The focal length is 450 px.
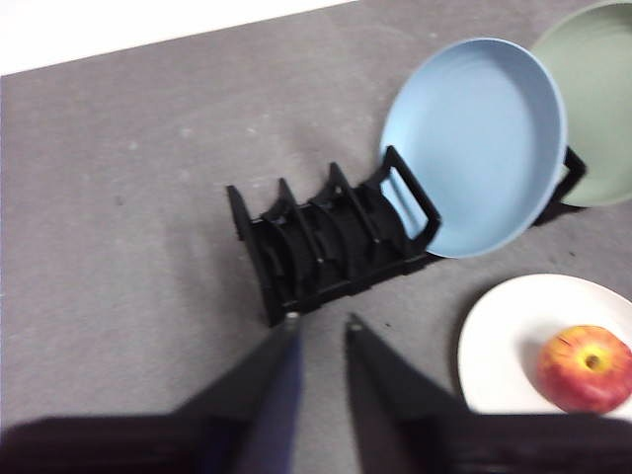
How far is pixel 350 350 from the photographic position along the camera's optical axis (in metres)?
0.111

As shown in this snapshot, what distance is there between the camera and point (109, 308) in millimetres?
444

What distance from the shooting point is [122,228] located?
0.497 meters

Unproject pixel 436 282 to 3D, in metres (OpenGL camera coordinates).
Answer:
(0.118, -0.047, -0.468)

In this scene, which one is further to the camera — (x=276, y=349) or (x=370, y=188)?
(x=370, y=188)

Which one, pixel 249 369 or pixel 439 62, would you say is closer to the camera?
pixel 249 369

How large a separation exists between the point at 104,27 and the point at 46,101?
0.449ft

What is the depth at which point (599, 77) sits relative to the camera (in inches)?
18.44

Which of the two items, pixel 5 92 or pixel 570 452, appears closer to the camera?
pixel 570 452

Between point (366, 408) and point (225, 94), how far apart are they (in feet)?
1.961

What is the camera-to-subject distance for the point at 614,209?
0.524 metres

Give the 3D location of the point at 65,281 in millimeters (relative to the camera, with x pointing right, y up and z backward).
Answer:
(-262, -45, -459)

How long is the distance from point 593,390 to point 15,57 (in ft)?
2.602

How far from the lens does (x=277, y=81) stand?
644mm

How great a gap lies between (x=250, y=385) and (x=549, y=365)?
35.4 centimetres

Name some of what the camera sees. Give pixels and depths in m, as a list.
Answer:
- rack (326, 242): 0.468 m
- apple (585, 368): 0.352 m
- plate (504, 346): 0.426 m

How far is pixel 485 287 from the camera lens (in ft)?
1.528

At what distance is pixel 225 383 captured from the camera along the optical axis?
89mm
